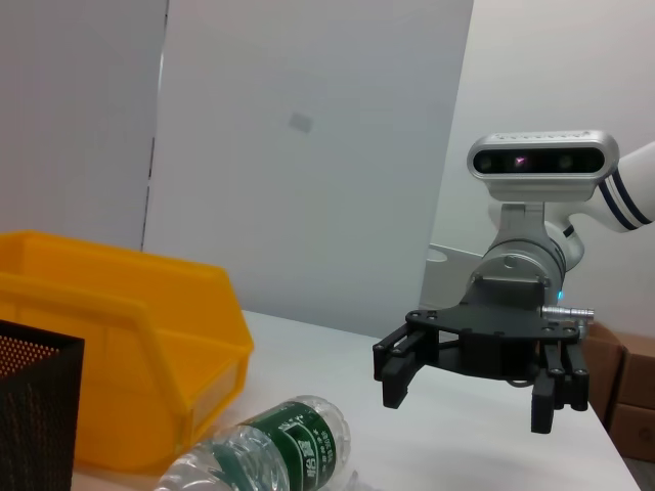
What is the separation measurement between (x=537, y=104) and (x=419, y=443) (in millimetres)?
2115

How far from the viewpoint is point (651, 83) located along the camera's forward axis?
2296 millimetres

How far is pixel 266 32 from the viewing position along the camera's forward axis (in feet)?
2.75

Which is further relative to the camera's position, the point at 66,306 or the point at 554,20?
the point at 554,20

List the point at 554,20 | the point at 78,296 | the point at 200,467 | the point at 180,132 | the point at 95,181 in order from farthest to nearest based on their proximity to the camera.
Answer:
the point at 554,20, the point at 180,132, the point at 95,181, the point at 78,296, the point at 200,467

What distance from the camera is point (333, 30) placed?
0.83m

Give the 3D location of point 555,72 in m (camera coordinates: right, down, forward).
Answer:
(0.877, -0.661, 2.354)

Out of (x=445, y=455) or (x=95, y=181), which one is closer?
(x=445, y=455)

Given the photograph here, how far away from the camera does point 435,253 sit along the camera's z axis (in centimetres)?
180.5

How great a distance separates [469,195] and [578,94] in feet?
1.78

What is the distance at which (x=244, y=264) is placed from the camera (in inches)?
35.07

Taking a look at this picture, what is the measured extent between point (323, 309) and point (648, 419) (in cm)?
161.1

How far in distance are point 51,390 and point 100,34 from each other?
51.2 centimetres

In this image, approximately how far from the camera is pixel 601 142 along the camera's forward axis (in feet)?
1.31

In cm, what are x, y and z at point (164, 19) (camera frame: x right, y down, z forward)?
(-20.9, -30.6, 84.0)

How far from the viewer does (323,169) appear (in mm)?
860

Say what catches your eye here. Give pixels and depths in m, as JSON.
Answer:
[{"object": "bottle", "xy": [277, 445], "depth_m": 0.366}, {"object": "bin", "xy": [124, 349], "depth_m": 0.391}]

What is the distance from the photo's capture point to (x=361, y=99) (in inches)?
33.19
